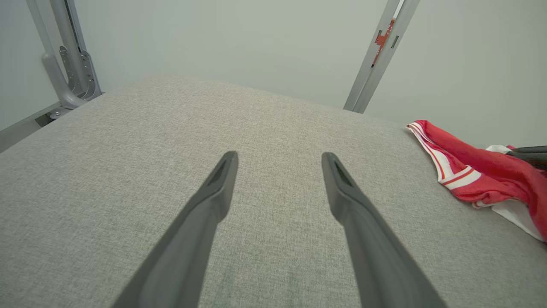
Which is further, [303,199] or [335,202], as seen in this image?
[303,199]

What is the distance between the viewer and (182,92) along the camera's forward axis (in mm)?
360

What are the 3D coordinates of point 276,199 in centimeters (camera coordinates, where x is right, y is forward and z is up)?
(0.4, 21.1, -5.3)

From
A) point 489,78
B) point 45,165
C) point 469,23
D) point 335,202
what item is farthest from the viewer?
point 489,78

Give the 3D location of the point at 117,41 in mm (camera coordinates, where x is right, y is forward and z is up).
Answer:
(-549, 719, 375)

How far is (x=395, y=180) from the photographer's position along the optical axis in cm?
26.2

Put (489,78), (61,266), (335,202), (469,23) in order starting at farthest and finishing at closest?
1. (489,78)
2. (469,23)
3. (61,266)
4. (335,202)

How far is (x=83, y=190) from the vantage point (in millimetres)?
187

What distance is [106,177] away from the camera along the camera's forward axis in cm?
20.1

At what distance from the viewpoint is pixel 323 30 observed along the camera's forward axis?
2.007 feet

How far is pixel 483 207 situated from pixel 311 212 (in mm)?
228

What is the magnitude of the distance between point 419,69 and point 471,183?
514 millimetres

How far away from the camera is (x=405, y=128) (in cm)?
40.4

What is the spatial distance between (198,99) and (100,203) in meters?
0.213

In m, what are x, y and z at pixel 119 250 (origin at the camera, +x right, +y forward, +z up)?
(-0.117, 0.155, -0.080)

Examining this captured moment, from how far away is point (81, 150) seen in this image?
8.79 inches

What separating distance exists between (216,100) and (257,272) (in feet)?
0.898

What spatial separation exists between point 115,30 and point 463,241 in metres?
1.021

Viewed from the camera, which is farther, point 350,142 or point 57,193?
point 350,142

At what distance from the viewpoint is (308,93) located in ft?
2.392

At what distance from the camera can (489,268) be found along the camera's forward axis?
0.622 feet

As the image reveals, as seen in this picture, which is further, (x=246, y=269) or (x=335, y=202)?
(x=246, y=269)
